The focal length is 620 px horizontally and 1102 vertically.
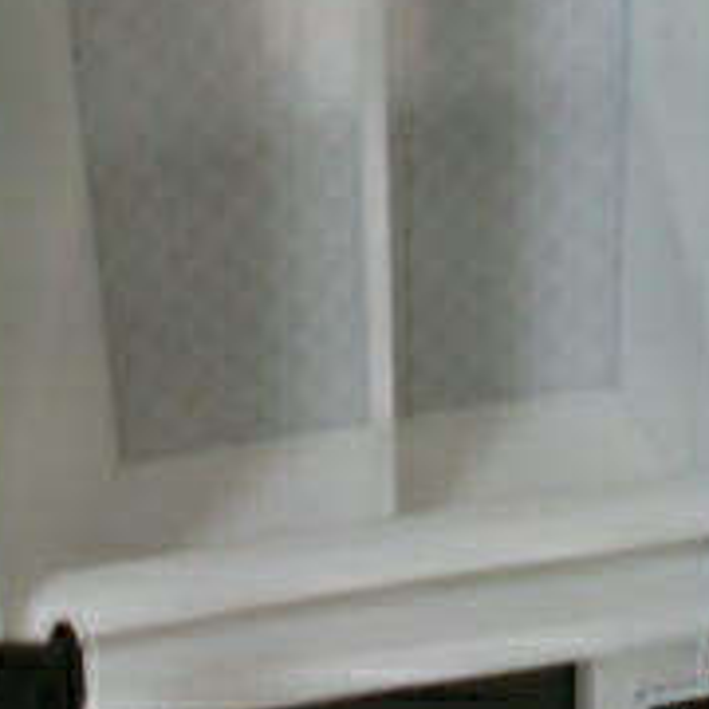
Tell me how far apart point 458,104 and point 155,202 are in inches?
2.78

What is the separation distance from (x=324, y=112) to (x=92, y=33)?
5.1 cm

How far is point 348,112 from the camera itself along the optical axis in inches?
5.56

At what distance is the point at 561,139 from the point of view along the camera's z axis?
5.67 inches

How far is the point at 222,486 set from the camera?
0.150 metres

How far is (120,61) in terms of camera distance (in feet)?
0.448

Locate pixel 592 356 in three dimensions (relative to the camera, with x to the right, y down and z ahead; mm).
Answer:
(59, 0, 154)

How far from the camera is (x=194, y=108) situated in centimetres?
13.9

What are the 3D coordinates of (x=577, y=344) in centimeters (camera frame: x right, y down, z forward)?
(5.5, -0.1, 15.4)

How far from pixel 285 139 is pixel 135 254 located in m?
0.038

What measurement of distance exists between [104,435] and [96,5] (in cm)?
5.6

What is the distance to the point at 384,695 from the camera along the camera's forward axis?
0.172 meters

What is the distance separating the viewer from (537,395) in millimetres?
156

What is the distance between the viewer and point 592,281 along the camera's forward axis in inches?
5.91

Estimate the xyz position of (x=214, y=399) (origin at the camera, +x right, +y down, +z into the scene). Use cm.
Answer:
(-3.4, 0.6, 15.2)

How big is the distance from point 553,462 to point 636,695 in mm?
41

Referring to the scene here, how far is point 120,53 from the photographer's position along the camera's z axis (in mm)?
136
